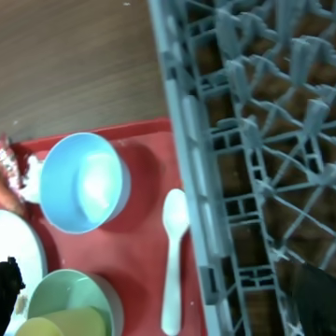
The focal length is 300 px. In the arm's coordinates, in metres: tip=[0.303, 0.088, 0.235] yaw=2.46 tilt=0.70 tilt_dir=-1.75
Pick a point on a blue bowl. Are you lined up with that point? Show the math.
Blue bowl: pixel (83, 182)
Going straight down, the gripper lands at: (241, 238)
Error right in the image ≈ -0.202 m
Error up in the image ≈ 0.067 m
Image right, in the arm's axes = (cos(yaw), sin(yaw)) = (cos(2.46), sin(2.46)) = (-0.777, 0.630)
Image up, in the arm's axes = (-sin(yaw), cos(yaw)) = (-0.630, -0.777)
Move = error right × image right + error up × image up = -0.202 × (-0.777, 0.630) + 0.067 × (-0.630, -0.777) = (0.115, -0.179) m
Goal = tip + move = (0.303, 0.088) + (0.115, -0.179) = (0.418, -0.091) m
Length of the move = √(0.115² + (-0.179)²) = 0.213 m
Lined up (within 0.02 m)? 0.213 ≥ 0.02, so no
